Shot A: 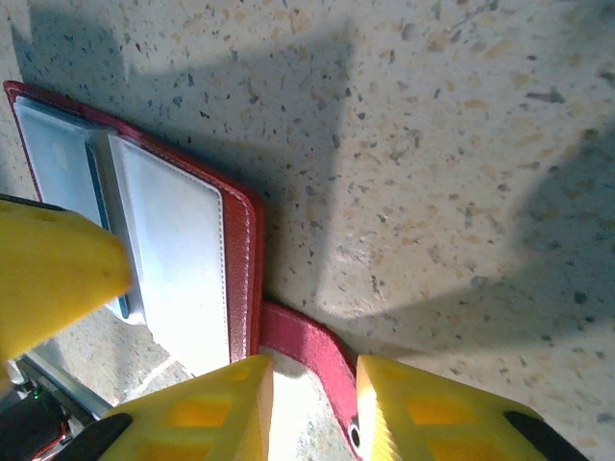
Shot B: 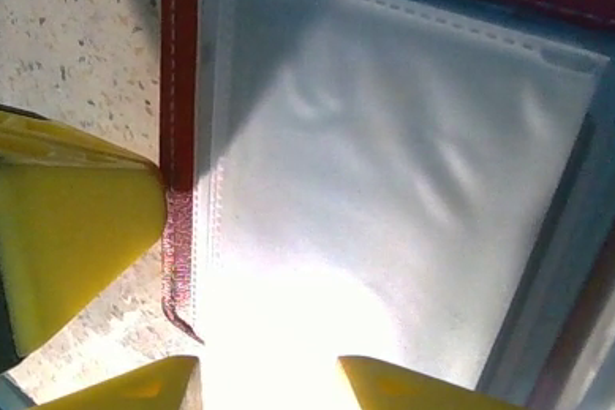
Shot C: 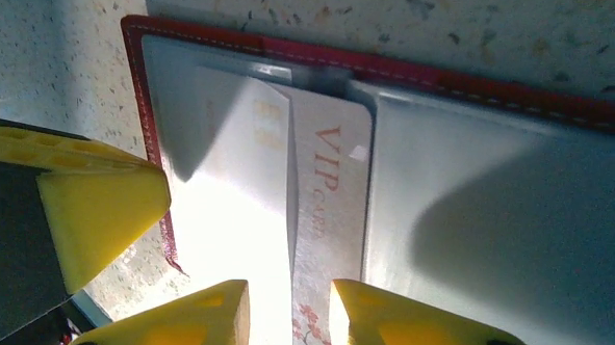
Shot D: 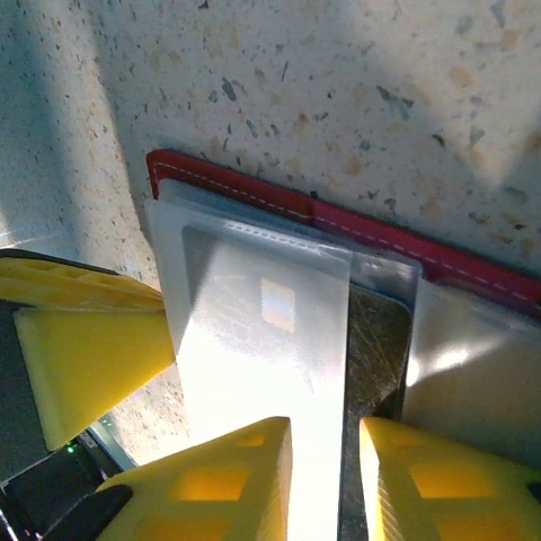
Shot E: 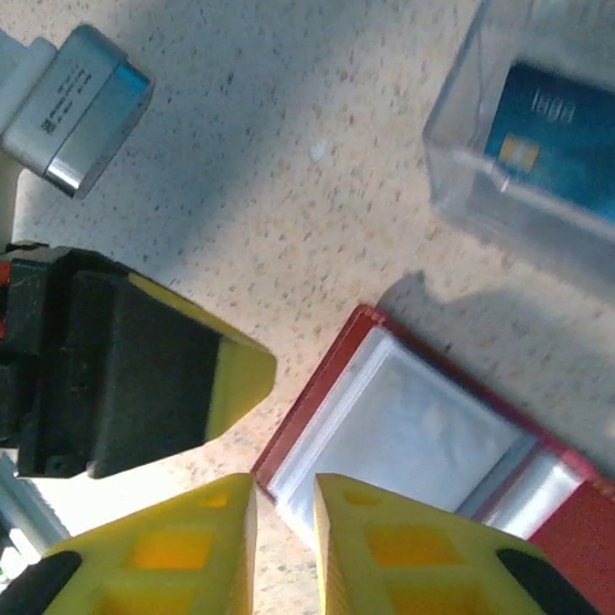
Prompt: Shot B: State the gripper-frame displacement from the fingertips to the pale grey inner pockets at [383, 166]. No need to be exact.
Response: 16 mm right / 32 mm up / 10 mm forward

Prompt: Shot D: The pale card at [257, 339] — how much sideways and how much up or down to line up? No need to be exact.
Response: 16 mm left / 14 mm up

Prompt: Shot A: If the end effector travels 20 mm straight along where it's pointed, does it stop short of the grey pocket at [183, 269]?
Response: yes

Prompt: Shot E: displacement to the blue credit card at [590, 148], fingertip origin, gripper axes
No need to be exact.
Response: 84 mm right / 52 mm up / 74 mm forward

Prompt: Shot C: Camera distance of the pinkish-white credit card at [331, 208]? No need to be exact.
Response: about 99 mm

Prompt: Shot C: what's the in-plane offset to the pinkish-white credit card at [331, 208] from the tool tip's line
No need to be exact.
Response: 10 mm right / 15 mm up

